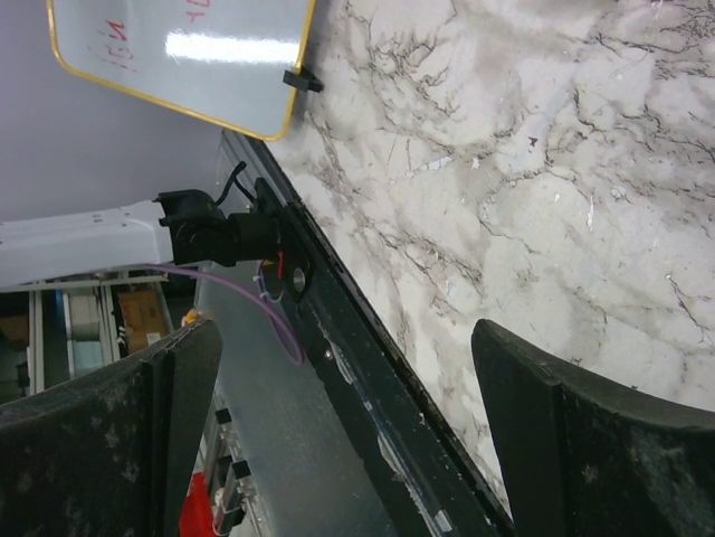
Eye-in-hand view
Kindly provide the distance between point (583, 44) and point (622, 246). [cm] About 11.3 centimetres
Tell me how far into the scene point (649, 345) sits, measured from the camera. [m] About 0.221 metres
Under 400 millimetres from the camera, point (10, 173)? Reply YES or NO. NO
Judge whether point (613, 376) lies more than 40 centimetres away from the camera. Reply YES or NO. NO
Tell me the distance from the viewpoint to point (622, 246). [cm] About 22.9 centimetres
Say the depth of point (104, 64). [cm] About 49.1 centimetres
